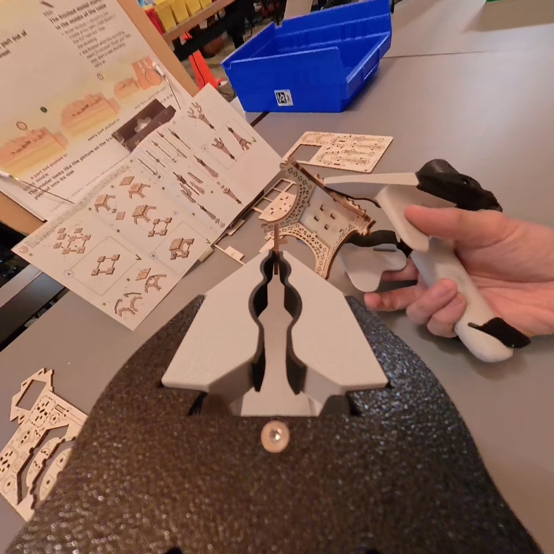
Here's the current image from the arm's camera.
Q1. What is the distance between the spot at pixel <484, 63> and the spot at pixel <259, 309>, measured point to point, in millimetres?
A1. 635 mm

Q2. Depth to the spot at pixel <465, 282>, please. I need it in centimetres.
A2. 17.2 cm

